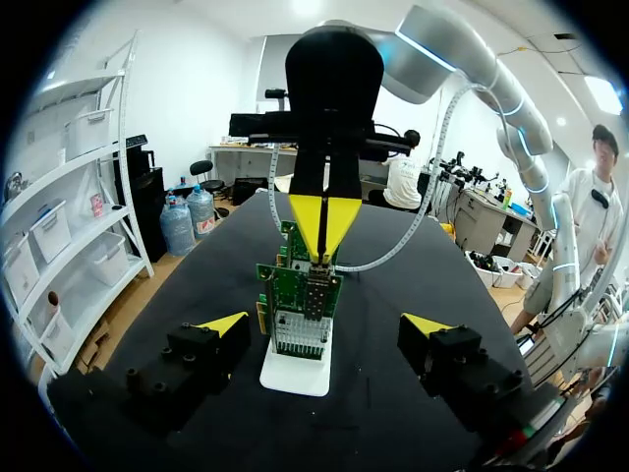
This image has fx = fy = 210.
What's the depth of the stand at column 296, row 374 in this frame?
Approximately 20.5 centimetres.

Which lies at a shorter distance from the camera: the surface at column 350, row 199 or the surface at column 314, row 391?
The surface at column 350, row 199.

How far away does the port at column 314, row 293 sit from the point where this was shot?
Approximately 14.0 centimetres.

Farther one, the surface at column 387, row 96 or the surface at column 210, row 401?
The surface at column 387, row 96.

